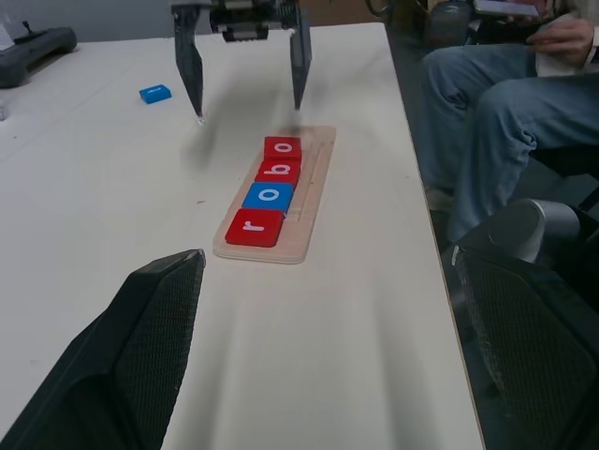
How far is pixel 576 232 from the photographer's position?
33.7 cm

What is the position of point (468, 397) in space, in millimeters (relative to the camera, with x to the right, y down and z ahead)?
(74, 75, 163)

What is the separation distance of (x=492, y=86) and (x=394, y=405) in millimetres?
1018

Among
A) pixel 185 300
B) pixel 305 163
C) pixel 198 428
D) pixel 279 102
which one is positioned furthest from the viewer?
pixel 279 102

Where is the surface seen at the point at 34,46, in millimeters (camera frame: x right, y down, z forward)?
(-396, -270, 546)

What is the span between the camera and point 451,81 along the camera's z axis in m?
0.96

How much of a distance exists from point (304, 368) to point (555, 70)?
1062mm

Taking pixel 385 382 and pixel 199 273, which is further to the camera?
pixel 385 382

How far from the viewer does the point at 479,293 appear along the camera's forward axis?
0.09 m

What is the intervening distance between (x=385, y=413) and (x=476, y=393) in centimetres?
4.3

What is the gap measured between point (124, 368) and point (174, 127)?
0.33m

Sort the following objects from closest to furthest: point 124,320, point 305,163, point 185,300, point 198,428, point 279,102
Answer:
point 124,320
point 185,300
point 198,428
point 305,163
point 279,102

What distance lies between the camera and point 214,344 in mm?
183

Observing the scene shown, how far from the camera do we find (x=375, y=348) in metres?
0.18

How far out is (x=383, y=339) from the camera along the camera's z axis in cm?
18.4

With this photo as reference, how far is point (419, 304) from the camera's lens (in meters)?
0.20

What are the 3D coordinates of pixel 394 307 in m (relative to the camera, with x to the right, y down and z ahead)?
(0.050, 0.042, 0.198)

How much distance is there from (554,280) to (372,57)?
1.578 feet

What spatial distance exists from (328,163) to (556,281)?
23.7 cm

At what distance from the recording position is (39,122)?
0.40m

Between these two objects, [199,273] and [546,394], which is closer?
[546,394]

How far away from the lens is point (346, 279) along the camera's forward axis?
0.695ft

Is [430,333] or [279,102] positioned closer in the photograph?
[430,333]
